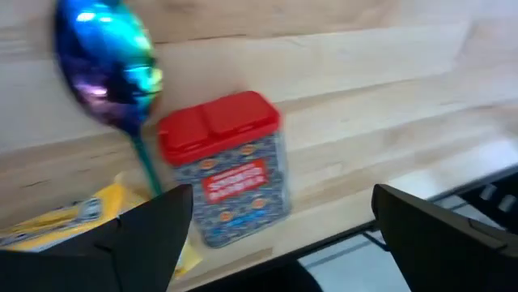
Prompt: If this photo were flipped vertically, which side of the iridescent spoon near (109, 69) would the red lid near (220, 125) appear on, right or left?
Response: right

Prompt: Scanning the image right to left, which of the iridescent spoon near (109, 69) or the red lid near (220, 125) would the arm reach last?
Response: the iridescent spoon

